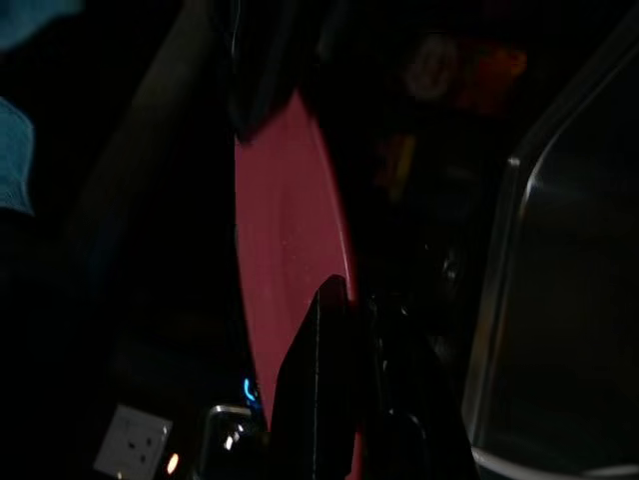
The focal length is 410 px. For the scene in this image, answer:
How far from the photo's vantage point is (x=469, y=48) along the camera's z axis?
0.504 metres

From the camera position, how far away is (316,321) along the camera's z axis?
3.31 inches

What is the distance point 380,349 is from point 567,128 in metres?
0.459

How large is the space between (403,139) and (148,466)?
544 mm

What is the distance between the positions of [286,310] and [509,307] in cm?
33.7

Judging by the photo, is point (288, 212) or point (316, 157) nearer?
point (316, 157)

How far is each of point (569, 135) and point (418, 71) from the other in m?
0.200

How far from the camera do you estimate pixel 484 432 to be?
1.313 ft

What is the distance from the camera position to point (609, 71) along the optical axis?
363 mm

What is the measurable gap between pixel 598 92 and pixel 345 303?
0.418 metres

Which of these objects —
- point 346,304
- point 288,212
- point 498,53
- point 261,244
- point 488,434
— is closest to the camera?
point 346,304

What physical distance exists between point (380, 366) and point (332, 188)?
0.048 m

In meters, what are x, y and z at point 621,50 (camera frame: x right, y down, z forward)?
(0.255, -0.159, 0.344)

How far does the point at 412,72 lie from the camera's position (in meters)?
0.531

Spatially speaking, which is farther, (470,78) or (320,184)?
(470,78)

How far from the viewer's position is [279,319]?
8.22 inches

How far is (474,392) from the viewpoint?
42.5 centimetres

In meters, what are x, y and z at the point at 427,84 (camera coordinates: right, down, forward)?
(0.139, -0.201, 0.533)

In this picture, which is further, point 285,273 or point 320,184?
point 285,273

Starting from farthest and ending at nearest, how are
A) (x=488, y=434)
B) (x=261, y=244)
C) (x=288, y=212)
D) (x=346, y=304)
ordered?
(x=488, y=434)
(x=261, y=244)
(x=288, y=212)
(x=346, y=304)

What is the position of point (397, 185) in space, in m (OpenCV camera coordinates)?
(0.105, -0.072, 0.562)

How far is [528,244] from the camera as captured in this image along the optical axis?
466mm

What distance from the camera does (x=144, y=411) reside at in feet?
1.710
